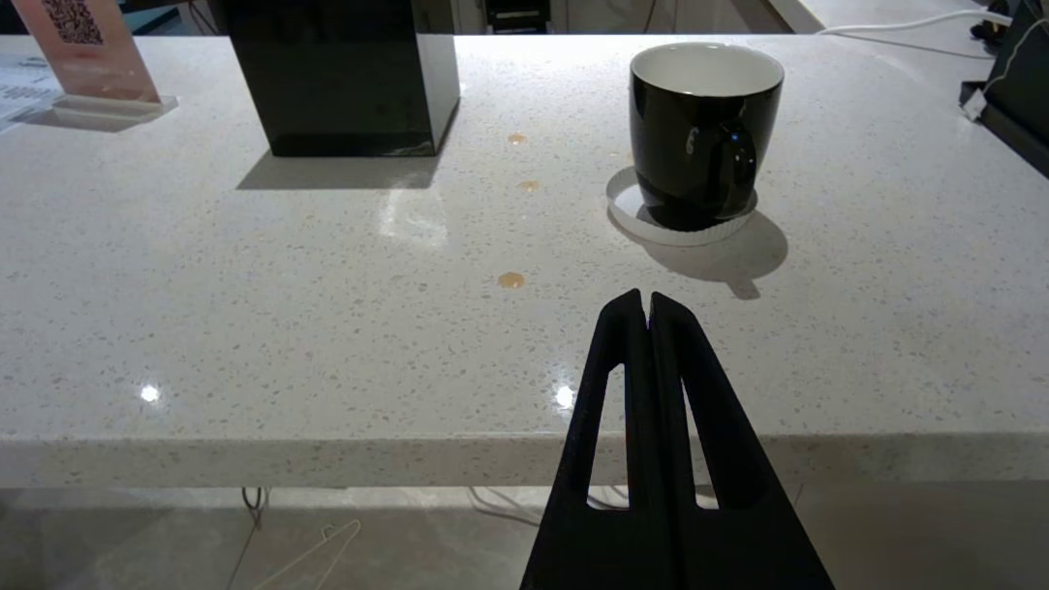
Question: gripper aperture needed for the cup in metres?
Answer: 0.081 metres

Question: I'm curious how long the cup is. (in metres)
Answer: 0.121 metres

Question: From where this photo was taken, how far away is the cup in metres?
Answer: 0.351 metres

